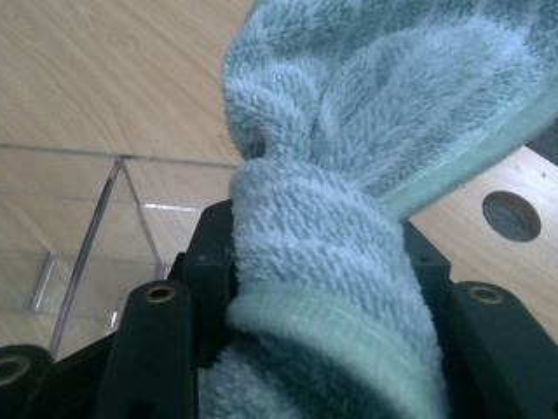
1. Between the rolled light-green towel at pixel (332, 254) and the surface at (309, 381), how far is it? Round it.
2 cm.
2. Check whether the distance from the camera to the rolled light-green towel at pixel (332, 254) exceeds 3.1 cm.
Yes.
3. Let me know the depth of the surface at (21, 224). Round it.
27 cm.
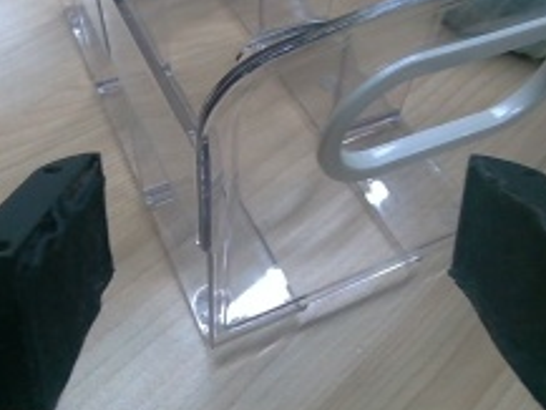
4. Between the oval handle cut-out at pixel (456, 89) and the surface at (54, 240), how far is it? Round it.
28 cm.
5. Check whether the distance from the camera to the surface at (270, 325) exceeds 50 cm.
No.
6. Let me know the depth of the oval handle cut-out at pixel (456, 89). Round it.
32 cm.
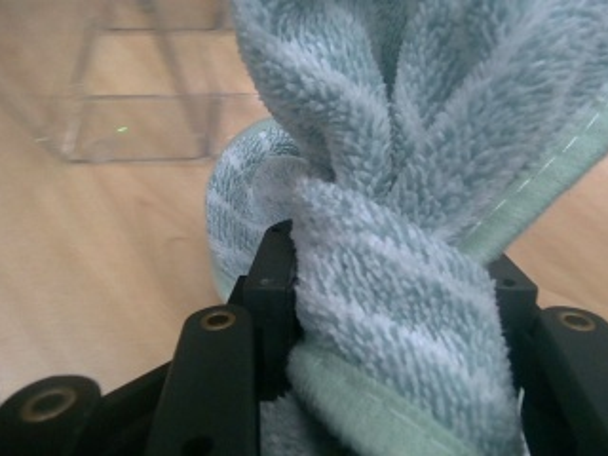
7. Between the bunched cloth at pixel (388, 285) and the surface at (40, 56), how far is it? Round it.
29 cm.
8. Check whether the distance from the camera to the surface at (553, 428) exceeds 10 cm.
No.
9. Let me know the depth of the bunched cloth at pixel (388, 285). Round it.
7 cm.
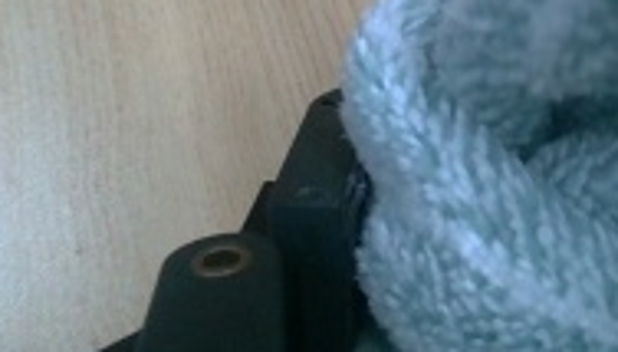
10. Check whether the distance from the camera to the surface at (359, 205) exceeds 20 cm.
No.
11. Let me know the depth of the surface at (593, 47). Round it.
6 cm.
